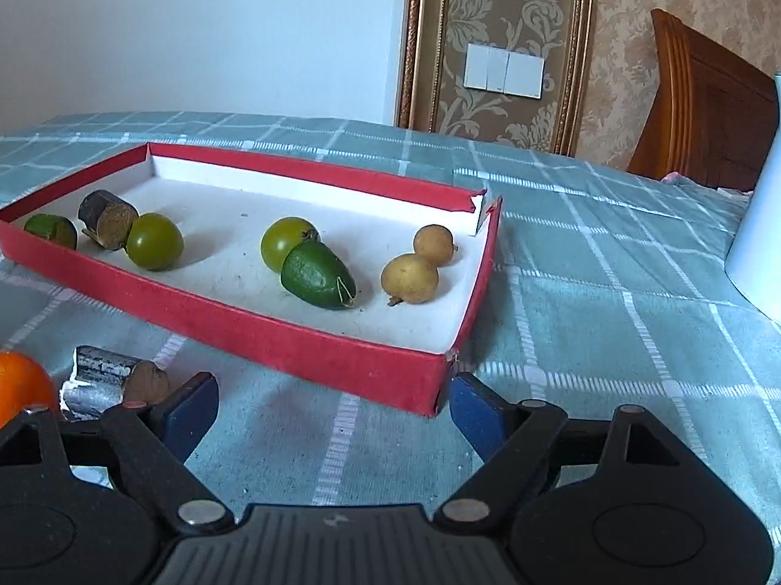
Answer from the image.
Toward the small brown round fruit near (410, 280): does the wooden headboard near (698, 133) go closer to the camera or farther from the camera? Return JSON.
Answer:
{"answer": "closer"}
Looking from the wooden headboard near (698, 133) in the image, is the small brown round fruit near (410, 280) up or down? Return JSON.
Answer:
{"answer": "down"}
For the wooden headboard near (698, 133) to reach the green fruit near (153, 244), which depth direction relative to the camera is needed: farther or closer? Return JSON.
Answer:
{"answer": "closer"}
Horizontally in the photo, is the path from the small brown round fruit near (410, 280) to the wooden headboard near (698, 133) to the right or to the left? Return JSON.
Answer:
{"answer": "right"}
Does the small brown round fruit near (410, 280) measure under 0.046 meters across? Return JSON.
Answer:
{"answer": true}
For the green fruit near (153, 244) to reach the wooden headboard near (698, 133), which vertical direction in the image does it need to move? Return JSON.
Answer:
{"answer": "up"}
